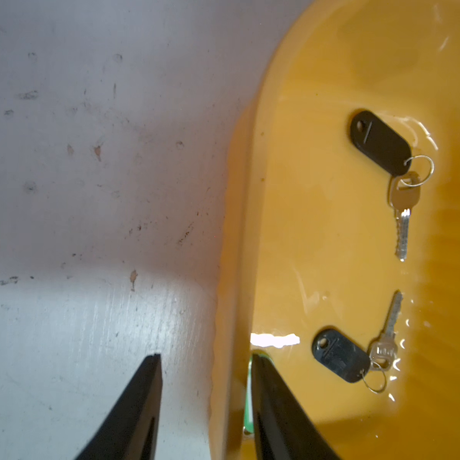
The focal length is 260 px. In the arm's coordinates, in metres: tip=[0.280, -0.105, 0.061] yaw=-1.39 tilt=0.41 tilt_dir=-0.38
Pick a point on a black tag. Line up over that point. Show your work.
Black tag: at (375, 139)
Spot straight below the gripper: (203, 372)
Error right in the image ≈ 0.108 m
Error up in the image ≈ 0.088 m
Image right, in the arm's axes = (cos(yaw), sin(yaw)) = (cos(-1.39), sin(-1.39)) = (0.180, -0.984)
Image up, in the arm's axes = (-sin(yaw), cos(yaw)) = (0.984, 0.180)
Move = error right × image right + error up × image up = 0.108 × (0.180, -0.984) + 0.088 × (0.984, 0.180) = (0.106, -0.090) m
Goal = tip + move = (0.280, -0.105) + (0.106, -0.090) = (0.386, -0.195) m
Distance to move = √(0.106² + (-0.090)²) = 0.139 m
Lined up before moving (within 0.02 m)? 0.139 ≥ 0.02, so no
